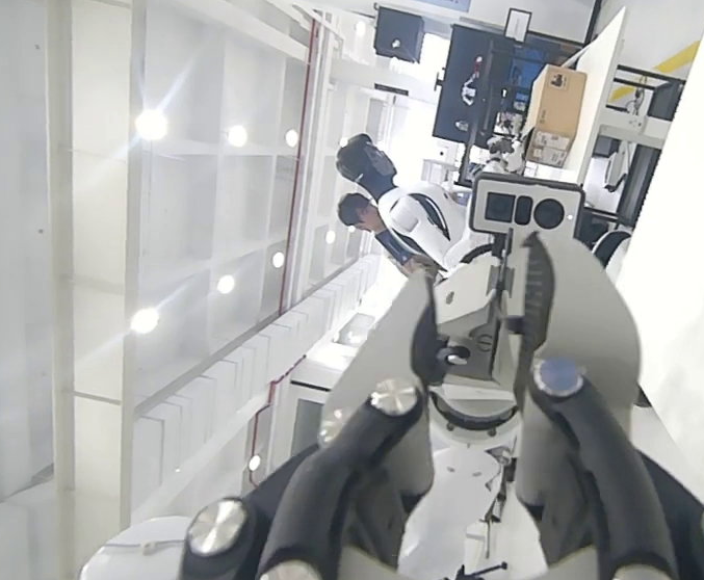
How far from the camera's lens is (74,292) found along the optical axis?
381.4 cm

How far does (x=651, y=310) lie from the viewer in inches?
17.06

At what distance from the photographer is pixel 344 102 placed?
5796mm

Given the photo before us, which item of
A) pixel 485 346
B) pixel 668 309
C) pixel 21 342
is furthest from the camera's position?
pixel 21 342

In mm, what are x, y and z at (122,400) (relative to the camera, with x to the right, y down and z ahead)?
(-1535, 786, 3946)

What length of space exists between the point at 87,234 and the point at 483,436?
3.854m

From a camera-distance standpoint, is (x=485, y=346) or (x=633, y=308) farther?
(x=633, y=308)

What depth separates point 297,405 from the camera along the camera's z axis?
6265mm

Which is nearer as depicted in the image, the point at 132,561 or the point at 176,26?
the point at 132,561

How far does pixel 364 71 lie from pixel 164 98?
7.614 feet

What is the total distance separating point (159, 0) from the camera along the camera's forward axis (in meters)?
3.998

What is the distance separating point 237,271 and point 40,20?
2.616 m

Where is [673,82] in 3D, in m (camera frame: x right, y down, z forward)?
(1.471, -0.963, 1.813)

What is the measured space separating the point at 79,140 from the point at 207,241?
148.7cm

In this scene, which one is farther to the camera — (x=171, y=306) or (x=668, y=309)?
(x=171, y=306)

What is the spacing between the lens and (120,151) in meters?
3.514

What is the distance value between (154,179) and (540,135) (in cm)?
345.1

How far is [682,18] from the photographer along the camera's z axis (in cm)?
213.0

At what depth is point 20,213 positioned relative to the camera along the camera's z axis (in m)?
3.589

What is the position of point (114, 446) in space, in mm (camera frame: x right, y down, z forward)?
(-1620, 1140, 4049)

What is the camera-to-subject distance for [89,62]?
3406mm

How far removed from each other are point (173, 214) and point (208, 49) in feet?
4.786

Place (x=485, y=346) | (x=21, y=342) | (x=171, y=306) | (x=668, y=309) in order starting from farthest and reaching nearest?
(x=171, y=306) > (x=21, y=342) > (x=668, y=309) > (x=485, y=346)
